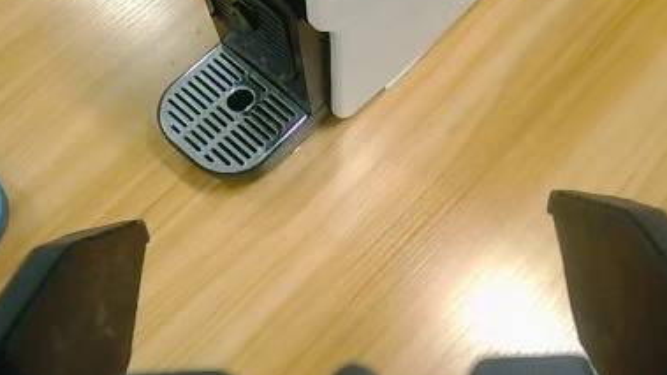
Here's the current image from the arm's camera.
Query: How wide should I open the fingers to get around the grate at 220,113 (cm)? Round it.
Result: About 8 centimetres.
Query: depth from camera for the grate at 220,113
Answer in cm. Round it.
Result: About 34 centimetres.
